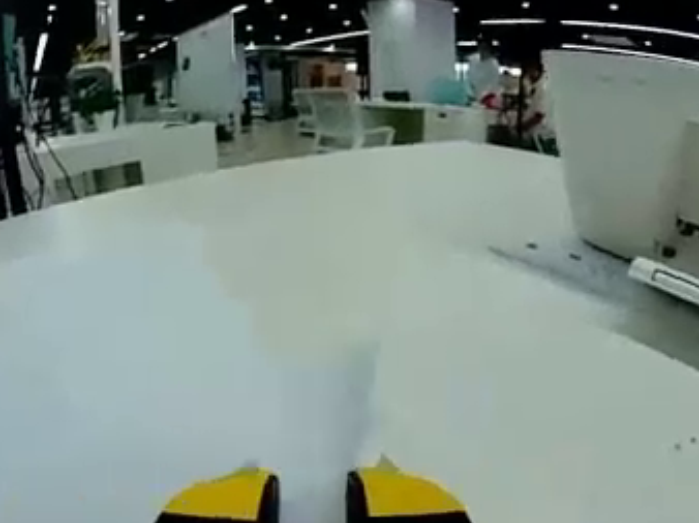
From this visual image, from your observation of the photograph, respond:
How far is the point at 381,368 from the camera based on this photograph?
0.18m

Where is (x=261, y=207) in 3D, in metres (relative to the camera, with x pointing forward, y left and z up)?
(0.413, 0.084, 0.052)

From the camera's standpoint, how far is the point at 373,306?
0.23m

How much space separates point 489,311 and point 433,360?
0.06 meters

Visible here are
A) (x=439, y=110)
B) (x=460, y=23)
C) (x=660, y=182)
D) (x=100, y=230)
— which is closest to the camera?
(x=660, y=182)

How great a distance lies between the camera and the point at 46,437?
12.6cm

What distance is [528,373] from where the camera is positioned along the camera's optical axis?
0.17 meters

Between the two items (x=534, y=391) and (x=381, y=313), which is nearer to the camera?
(x=534, y=391)

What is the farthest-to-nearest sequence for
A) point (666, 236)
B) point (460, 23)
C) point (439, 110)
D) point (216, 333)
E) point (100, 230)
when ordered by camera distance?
point (460, 23) → point (439, 110) → point (100, 230) → point (666, 236) → point (216, 333)

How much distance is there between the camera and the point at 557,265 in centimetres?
27.9

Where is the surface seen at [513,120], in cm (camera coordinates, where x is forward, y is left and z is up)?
(352.6, -146.8, 124.2)

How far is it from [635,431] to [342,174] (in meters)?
0.48

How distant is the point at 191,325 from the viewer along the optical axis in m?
0.21

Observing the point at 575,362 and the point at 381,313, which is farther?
the point at 381,313

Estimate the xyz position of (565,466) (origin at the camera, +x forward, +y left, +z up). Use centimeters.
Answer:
(12.2, -7.4, -6.7)

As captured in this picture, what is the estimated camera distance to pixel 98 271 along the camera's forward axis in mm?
274

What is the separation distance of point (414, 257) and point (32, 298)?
262 mm

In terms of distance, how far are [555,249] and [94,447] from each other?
0.32m

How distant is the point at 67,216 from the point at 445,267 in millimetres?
416

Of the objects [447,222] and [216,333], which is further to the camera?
[447,222]

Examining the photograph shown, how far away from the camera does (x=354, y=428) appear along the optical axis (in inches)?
5.70

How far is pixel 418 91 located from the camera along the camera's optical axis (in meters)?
5.51

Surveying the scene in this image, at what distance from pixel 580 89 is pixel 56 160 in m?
1.89
